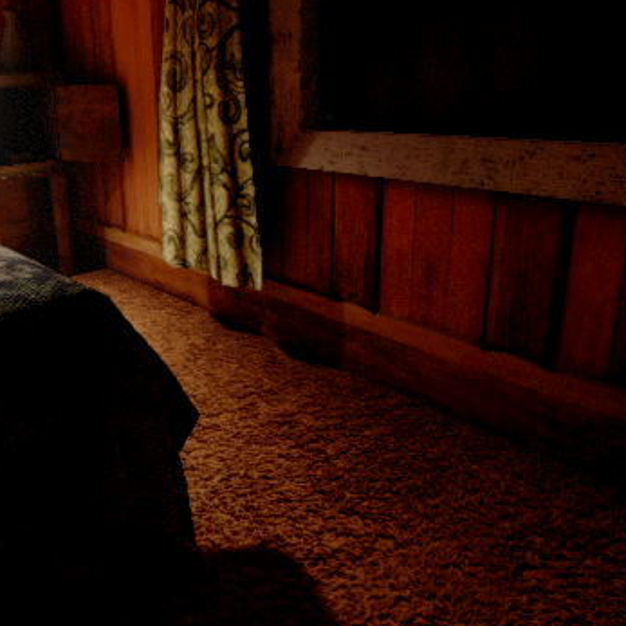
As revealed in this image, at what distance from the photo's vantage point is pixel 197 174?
182cm

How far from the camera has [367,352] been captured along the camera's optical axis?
1.74 metres

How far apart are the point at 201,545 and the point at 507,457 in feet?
2.41

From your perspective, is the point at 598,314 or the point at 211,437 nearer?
the point at 598,314

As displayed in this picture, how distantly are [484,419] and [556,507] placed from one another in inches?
10.9

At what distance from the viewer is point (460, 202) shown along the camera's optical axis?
1414 millimetres

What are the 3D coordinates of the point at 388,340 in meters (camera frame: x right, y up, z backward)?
(0.20, -0.06, -1.67)

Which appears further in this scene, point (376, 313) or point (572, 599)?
point (376, 313)

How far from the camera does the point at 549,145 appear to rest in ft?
4.06

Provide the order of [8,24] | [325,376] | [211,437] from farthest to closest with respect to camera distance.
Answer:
1. [8,24]
2. [325,376]
3. [211,437]

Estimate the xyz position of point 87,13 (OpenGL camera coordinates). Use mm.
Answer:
(-967, 1289, -2224)

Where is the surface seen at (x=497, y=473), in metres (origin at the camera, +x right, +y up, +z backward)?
(0.39, -0.34, -1.40)

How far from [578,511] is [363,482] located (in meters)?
0.41

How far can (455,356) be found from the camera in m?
1.55

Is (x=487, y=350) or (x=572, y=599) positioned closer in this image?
(x=572, y=599)

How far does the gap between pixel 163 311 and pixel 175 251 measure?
1.09ft

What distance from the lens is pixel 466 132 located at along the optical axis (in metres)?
1.39

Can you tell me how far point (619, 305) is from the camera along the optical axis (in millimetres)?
1272

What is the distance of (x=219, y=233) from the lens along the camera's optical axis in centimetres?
176

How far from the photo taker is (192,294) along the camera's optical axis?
2245mm

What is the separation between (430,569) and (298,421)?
50cm

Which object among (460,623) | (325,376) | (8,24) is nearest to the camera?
(460,623)

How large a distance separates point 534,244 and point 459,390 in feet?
1.42
